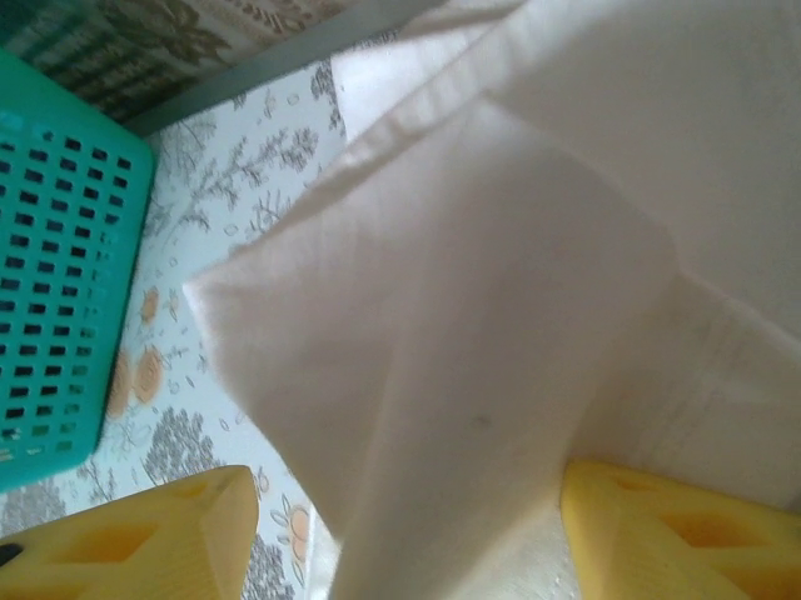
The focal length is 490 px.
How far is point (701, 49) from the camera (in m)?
0.10
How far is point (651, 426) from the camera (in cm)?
9.5
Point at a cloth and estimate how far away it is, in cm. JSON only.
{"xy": [541, 271], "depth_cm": 10.6}
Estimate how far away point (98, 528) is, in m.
0.07
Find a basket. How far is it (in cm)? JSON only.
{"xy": [76, 174], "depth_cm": 24.6}
